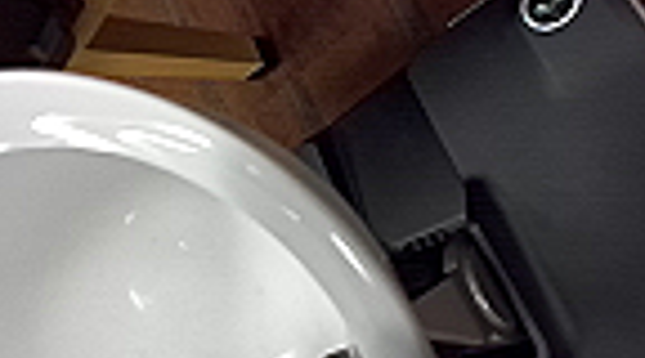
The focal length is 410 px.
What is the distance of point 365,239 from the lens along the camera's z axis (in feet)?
0.352

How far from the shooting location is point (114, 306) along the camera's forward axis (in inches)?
6.24

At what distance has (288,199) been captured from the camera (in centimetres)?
10.2

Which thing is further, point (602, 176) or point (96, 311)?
point (602, 176)

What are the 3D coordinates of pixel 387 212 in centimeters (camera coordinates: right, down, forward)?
(9.9, 5.2, 62.1)

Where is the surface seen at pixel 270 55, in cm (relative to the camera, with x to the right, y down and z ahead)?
(-13.2, -31.5, 104.3)

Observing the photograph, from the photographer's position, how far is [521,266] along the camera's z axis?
0.455m

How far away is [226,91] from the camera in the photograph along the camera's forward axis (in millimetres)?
1173

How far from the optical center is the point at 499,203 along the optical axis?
47.8 cm

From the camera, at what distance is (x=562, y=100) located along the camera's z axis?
44.0cm

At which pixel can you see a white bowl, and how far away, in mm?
[136,261], 159 mm

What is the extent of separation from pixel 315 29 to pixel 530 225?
0.679m

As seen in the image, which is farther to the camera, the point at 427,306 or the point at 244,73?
the point at 244,73

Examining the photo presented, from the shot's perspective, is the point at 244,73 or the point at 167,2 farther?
the point at 167,2

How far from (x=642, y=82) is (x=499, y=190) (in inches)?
6.54

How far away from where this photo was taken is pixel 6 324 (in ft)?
0.497

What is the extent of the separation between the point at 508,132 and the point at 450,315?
0.730 feet

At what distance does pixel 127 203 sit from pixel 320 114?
0.843 metres
